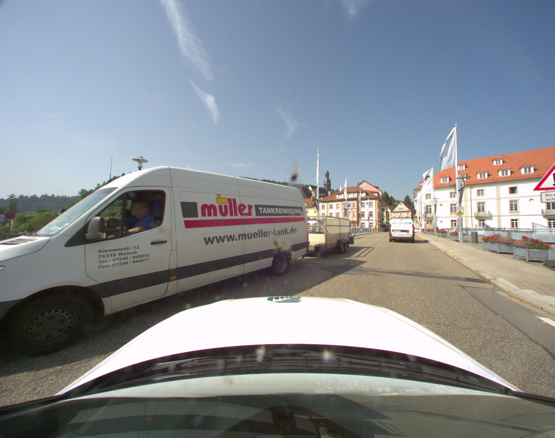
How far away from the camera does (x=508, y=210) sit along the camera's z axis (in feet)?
135

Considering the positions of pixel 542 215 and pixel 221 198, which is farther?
pixel 542 215

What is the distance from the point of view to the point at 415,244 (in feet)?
46.7

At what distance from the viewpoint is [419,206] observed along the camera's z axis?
47.1 metres

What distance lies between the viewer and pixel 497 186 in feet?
138

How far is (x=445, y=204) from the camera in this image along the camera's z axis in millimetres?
47447

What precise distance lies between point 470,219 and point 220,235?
58.1 meters

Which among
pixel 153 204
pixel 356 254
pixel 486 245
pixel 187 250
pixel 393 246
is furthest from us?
pixel 393 246

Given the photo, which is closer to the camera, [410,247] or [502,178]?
[410,247]

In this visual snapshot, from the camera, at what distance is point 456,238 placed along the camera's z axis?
16.2m

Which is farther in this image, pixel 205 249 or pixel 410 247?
pixel 410 247

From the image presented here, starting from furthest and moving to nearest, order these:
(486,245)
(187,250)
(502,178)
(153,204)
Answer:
(502,178), (486,245), (153,204), (187,250)

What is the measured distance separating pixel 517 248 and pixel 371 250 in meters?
5.14

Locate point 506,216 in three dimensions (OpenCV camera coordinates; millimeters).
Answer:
(44608, -181, 41205)

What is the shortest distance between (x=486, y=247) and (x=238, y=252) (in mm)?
12636

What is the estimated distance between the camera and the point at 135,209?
3.24 m

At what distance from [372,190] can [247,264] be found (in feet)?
253

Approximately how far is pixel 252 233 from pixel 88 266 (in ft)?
9.66

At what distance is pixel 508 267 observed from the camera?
6.11 metres

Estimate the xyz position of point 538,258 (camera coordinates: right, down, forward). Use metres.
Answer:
(8.57, 1.33, 6.91)

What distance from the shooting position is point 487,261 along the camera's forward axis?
705cm

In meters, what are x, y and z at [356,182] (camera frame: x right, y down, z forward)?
(27.36, -12.81, 75.89)

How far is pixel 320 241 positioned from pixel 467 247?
894cm
